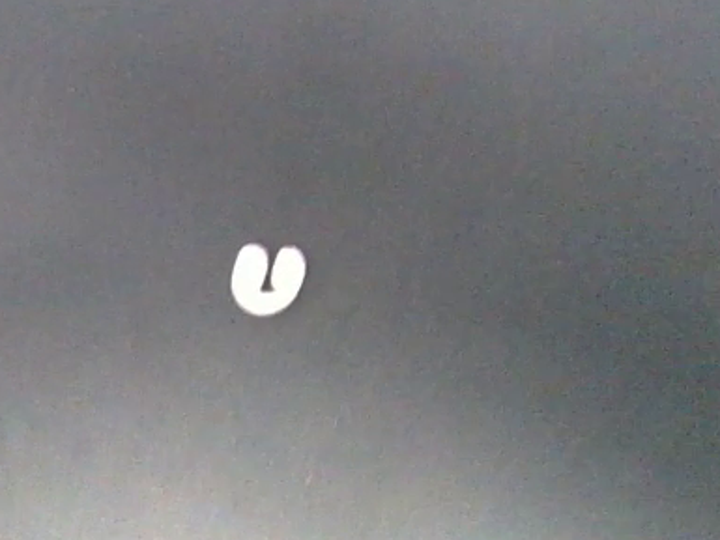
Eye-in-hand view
| the surface at column 212, row 167 distance from lens (inches) | 14 |
| the surface at column 702, row 204 distance from viewpoint (inches) | 13 |
| the surface at column 560, row 135 to the surface at column 204, row 382 straight line (inches) | 7 |
